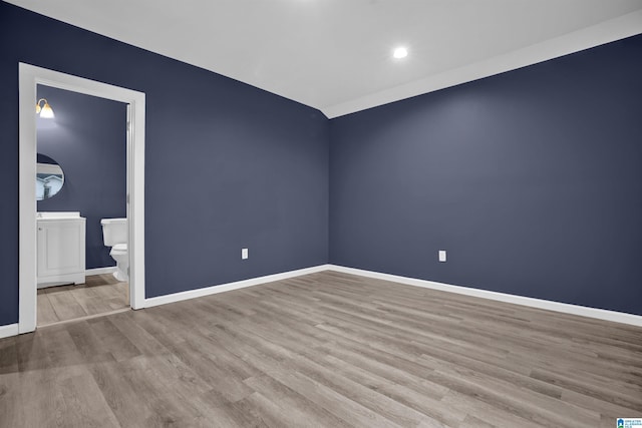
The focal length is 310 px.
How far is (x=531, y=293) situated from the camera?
9.92ft

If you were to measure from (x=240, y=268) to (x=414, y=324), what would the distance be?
2.12 meters

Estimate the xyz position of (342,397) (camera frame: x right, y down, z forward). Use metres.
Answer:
(0.11, 0.92, 1.55)

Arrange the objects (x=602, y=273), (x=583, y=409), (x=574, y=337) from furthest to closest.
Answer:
(x=602, y=273) > (x=574, y=337) > (x=583, y=409)

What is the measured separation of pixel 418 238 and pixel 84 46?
3.83 metres

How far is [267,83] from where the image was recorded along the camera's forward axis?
3.80 metres

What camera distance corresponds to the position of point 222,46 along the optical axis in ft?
9.61

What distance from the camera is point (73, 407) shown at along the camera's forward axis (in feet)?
4.83

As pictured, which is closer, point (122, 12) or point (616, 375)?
point (616, 375)

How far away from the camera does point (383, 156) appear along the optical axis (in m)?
4.21

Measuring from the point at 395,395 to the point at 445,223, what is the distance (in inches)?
97.2

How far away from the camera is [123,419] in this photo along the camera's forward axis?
1.39 meters

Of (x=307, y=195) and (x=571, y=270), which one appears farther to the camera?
(x=307, y=195)

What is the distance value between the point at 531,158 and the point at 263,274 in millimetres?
3226

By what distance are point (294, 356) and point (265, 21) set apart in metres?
2.56

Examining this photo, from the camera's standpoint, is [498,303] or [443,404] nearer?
[443,404]

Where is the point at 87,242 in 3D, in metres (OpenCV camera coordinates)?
(-3.27, 0.39, 4.35)

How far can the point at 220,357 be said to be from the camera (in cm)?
197

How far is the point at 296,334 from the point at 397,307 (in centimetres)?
114

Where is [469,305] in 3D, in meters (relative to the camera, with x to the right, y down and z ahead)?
(1.46, 0.90, 3.05)

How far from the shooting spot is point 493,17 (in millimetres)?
2473

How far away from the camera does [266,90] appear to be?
4.01 meters

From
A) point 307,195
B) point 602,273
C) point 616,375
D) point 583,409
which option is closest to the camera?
point 583,409
